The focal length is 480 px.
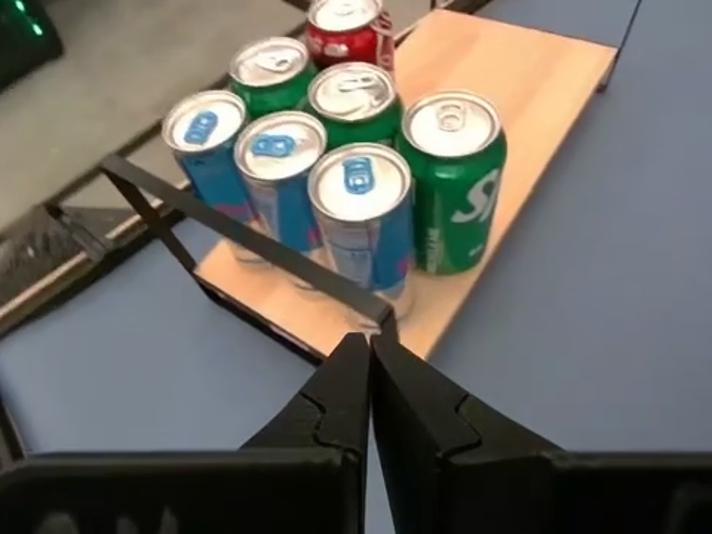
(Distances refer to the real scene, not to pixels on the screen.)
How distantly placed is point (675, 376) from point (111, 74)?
224.9 centimetres

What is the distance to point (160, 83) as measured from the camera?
6.245ft

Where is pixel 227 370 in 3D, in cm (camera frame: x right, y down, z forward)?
(-10.8, 8.6, 39.5)

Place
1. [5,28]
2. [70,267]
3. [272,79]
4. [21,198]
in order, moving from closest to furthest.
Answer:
1. [272,79]
2. [70,267]
3. [21,198]
4. [5,28]

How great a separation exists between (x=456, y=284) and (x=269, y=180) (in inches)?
6.78

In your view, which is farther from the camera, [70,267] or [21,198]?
[21,198]

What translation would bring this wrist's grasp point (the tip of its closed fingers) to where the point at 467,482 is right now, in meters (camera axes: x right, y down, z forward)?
(0.010, 0.003, -0.058)

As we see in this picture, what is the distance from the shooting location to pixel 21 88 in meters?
2.028

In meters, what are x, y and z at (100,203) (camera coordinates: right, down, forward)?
(-0.900, -0.222, 1.623)

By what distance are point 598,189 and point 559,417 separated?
0.212 m

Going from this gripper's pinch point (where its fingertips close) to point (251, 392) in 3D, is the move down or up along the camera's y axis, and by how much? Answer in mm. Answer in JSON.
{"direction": "down", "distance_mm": 82}

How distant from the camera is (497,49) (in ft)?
1.609

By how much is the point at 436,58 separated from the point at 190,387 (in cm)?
39.5

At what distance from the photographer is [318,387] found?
0.077m

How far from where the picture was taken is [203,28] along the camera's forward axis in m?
2.045

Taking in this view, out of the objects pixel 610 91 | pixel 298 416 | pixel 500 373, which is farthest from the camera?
pixel 610 91

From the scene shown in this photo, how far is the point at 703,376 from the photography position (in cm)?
35.6

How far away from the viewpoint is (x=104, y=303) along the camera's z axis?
0.441 metres

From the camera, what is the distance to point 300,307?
367 mm

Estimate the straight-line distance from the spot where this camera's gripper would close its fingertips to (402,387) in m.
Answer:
0.032

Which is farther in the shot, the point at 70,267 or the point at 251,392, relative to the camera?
the point at 70,267

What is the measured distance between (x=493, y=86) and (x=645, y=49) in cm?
18.8

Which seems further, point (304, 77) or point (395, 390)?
point (304, 77)

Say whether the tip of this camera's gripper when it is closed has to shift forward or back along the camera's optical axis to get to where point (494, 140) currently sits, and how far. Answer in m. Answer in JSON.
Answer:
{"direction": "forward", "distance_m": 0.162}

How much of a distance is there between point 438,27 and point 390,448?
20.78 inches

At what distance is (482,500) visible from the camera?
0.049 meters

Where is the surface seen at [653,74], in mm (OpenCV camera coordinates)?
(298, -193, 503)
